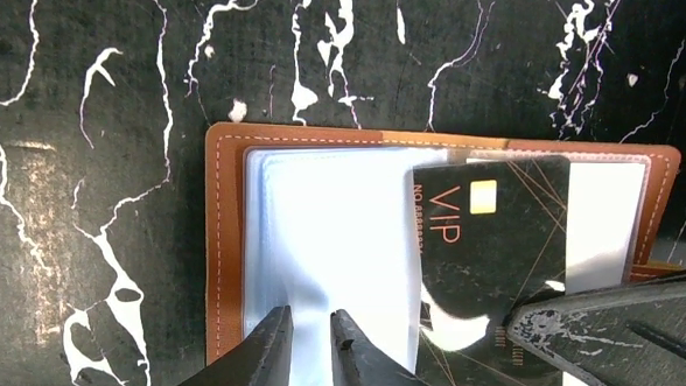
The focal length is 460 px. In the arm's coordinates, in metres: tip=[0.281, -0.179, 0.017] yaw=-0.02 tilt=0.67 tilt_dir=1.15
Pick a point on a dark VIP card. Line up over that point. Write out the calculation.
Dark VIP card: at (492, 216)
Spot straight below the gripper: (301, 311)
Gap right in the image ≈ 0.063 m
Gap up in the image ≈ 0.033 m
Image right, in the arm's axes = (cos(yaw), sin(yaw)) = (cos(-0.02), sin(-0.02)) = (1.000, -0.020)
Image up, in the arm's axes = (-sin(yaw), cos(yaw)) = (0.020, 1.000)
Move = gap right × image right + gap up × image up = 0.063 × (1.000, -0.020) + 0.033 × (0.020, 1.000) = (0.064, 0.032) m
Goal = tip + move = (0.281, -0.179) + (0.064, 0.032) = (0.345, -0.147) m
Length of the move = √(0.064² + 0.032²) = 0.072 m
Lined up to begin with (within 0.02 m)? 0.072 ≥ 0.02, so no
